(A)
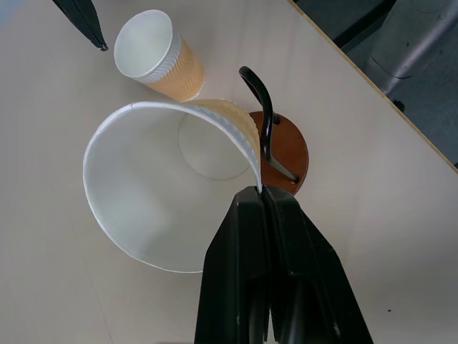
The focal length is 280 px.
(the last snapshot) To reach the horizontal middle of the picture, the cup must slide right.
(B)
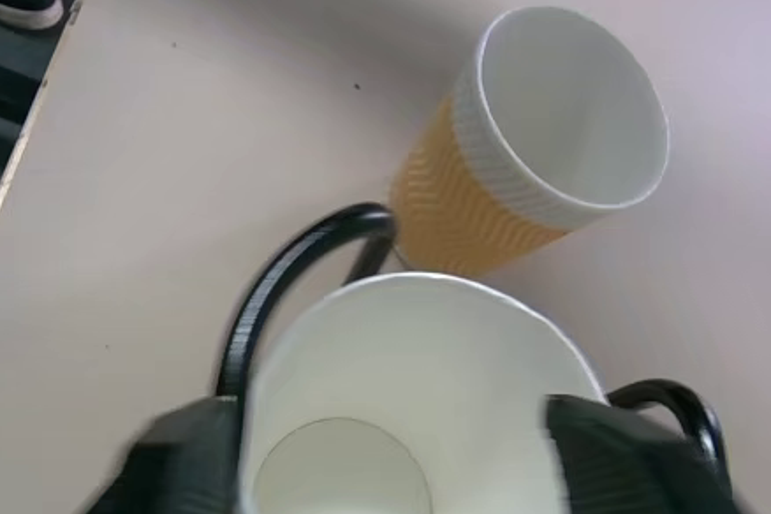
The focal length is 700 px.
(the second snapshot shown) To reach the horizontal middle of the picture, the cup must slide left.
